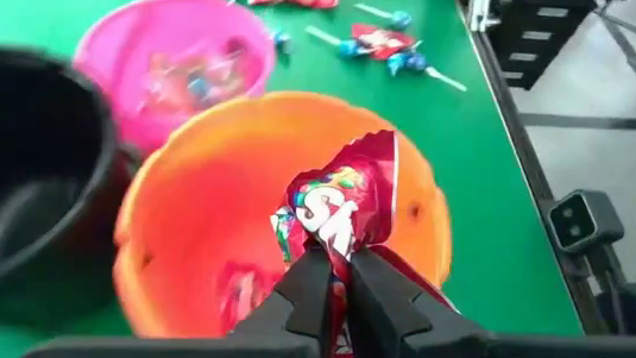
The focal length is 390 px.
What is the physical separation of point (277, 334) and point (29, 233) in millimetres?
348

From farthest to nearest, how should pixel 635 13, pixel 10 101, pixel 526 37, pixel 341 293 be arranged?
pixel 635 13 → pixel 526 37 → pixel 10 101 → pixel 341 293

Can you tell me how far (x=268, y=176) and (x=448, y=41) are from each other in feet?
1.202

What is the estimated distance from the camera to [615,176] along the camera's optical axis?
1546 millimetres

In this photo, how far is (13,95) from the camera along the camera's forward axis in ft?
0.881

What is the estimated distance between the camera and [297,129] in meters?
0.266

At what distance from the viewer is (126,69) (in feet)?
1.054

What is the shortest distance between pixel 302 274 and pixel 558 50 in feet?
2.543

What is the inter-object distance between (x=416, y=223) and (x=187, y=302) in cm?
15.9

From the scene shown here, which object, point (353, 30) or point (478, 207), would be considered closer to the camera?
point (478, 207)

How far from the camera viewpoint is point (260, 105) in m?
0.249

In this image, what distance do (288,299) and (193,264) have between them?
0.232 m

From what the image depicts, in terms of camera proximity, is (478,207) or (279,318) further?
(478,207)

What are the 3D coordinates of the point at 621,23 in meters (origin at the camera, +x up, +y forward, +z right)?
(0.832, 2.141, 1.622)

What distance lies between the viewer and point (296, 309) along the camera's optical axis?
0.066 metres

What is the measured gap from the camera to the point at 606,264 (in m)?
0.337

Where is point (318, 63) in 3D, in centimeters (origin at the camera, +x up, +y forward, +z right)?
(14.0, 47.7, -0.1)

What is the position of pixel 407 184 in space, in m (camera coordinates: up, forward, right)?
(-0.004, 0.249, 0.057)

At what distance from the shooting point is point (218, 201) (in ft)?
0.930

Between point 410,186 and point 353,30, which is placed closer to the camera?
point 410,186

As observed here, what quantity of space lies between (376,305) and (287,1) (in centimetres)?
54.5

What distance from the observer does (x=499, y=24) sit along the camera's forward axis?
647mm

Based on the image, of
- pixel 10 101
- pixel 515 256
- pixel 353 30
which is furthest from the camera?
pixel 353 30
